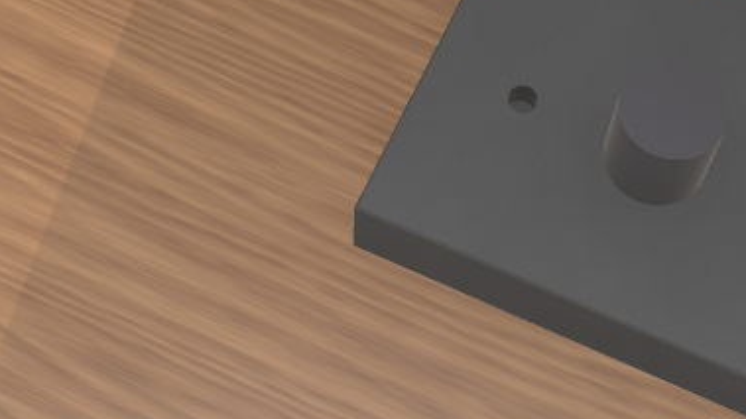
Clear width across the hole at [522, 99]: 5 millimeters
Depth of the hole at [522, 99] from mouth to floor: 6 millimeters
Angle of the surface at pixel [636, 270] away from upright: 90 deg
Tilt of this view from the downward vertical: 22 deg
